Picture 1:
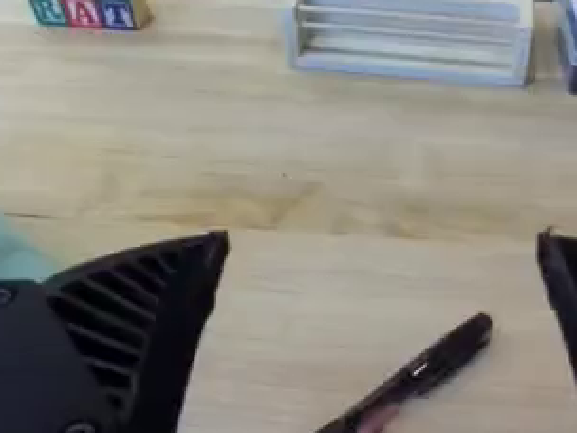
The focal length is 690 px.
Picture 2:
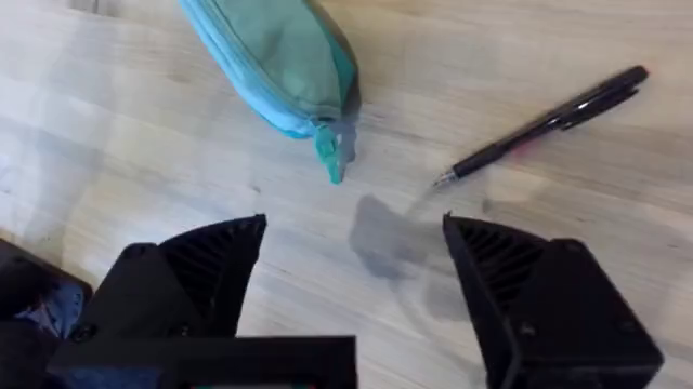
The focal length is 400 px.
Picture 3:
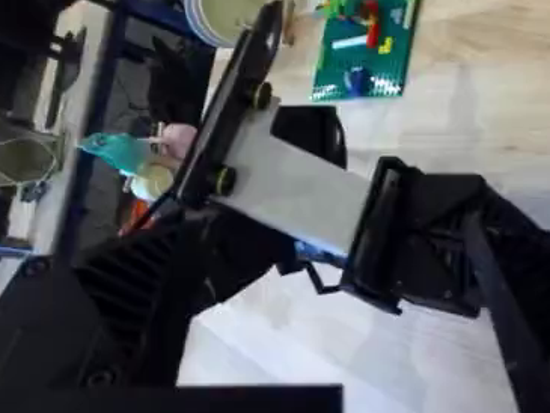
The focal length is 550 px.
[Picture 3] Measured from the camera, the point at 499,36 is 46.7 centimetres away.
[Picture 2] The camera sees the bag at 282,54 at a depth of 25.4 centimetres.
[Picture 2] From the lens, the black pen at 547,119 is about 26.0 centimetres away.
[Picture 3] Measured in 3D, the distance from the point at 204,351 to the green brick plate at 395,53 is 49.6 centimetres.
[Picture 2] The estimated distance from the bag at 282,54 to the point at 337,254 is 16.3 centimetres.
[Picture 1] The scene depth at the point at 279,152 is 47.0 centimetres.
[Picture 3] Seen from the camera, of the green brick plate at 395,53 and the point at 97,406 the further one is the green brick plate at 395,53.
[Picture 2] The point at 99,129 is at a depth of 41.5 centimetres.
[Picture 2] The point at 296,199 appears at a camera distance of 33.8 centimetres.
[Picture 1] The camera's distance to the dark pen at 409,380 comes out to 32.5 centimetres.
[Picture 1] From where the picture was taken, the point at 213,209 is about 43.5 centimetres away.
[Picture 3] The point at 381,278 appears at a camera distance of 36.4 centimetres.
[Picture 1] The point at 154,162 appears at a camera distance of 47.2 centimetres.
